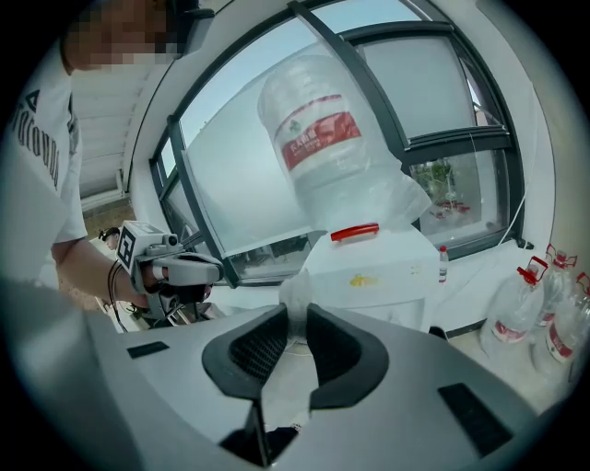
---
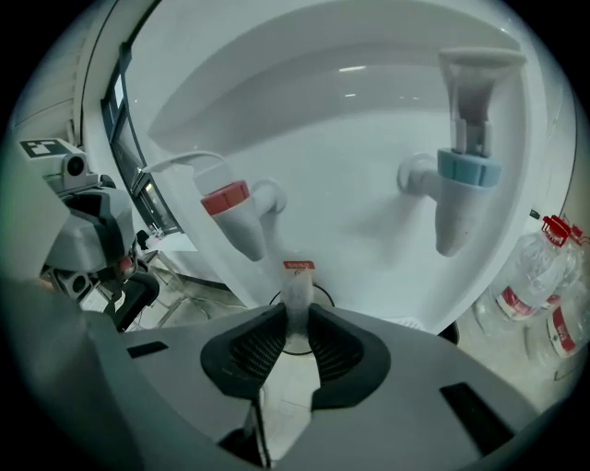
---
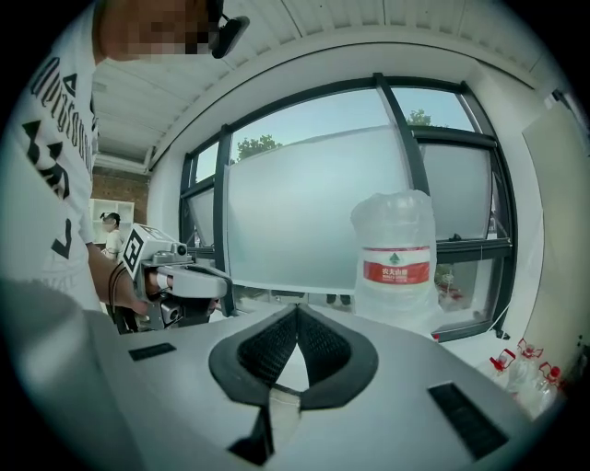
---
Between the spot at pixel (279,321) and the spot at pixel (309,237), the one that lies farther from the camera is the spot at pixel (309,237).
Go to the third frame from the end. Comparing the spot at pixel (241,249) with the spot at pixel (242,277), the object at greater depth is the spot at pixel (242,277).
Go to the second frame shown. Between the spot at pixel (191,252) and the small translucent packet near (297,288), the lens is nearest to the small translucent packet near (297,288).
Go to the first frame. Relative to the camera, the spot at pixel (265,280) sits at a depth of 134.6 cm.
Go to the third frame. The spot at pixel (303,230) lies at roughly 105.7 cm from the camera.
